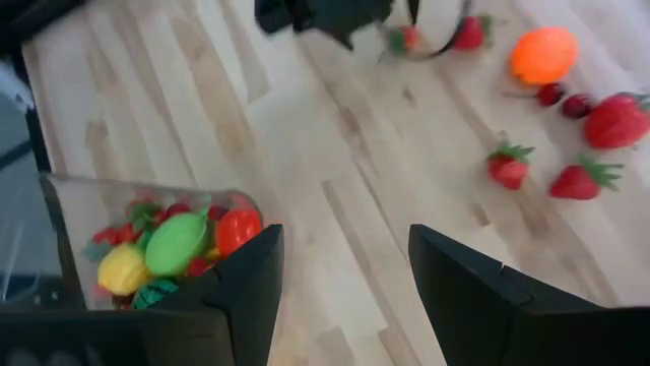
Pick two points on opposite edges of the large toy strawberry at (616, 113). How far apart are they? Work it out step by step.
Actual size ≈ 4.5 cm
Edges: (616, 95), (616, 147)
Size in the image = 147 − 95 = 52 px
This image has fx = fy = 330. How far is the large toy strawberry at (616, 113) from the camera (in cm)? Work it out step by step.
Distance from the camera = focal length × actual size ÷ size in the image = 330 × 4.5 ÷ 52 = 28.6 cm
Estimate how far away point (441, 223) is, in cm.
32.4
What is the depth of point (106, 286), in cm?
34.3
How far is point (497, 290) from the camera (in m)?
0.064
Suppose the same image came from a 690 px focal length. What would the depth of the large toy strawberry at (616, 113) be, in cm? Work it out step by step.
Distance from the camera = focal length × actual size ÷ size in the image = 690 × 4.5 ÷ 52 = 59.7 cm
